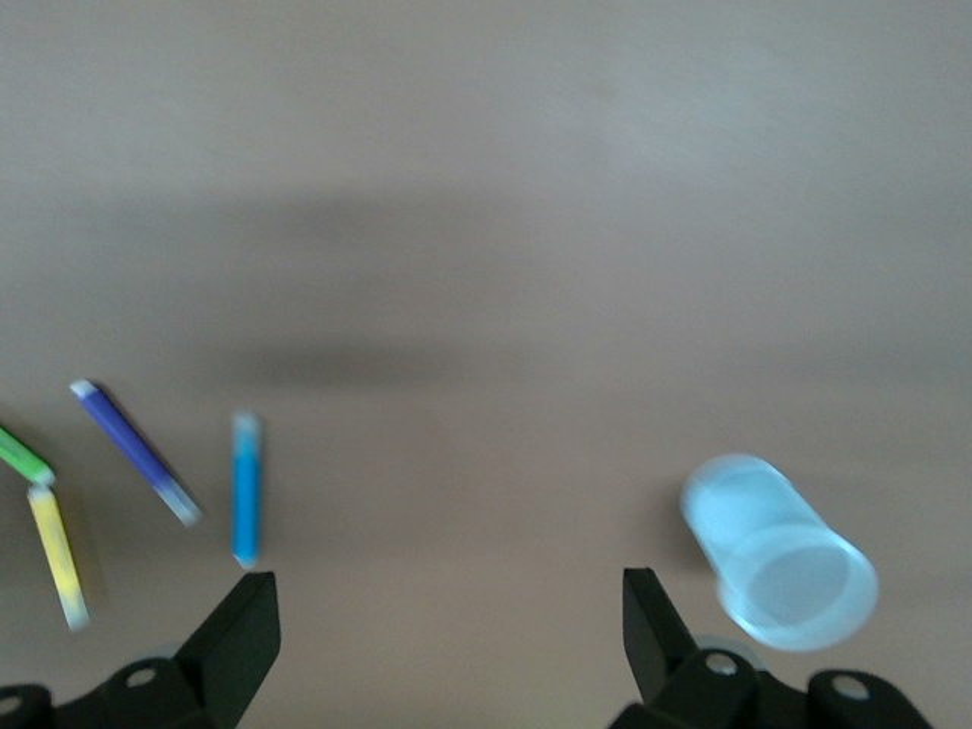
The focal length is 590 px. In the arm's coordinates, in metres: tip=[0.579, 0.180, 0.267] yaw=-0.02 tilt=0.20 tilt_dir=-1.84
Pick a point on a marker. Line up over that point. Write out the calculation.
Marker: at (99, 406)
Going straight down, the gripper lands at: (488, 332)
Offset right in the picture ~ -0.299 m
Offset up in the picture ~ -0.054 m
Picture right, in the arm's axes = (cos(yaw), sin(yaw)) = (cos(-0.02), sin(-0.02)) = (1.000, -0.020)
Picture up, in the arm's axes = (-sin(yaw), cos(yaw)) = (0.020, 1.000)
Move = offset right * picture right + offset up * picture up = -0.299 * (1.000, -0.020) + (-0.054) * (0.020, 1.000) = (-0.300, -0.048) m
New position = tip + move = (0.579, 0.180) + (-0.300, -0.048) = (0.279, 0.132) m
Distance to move = sqrt((-0.300)**2 + (-0.048)**2) = 0.304 m
Lined up before the move (within 0.02 m)? 0.304 >= 0.02, so no
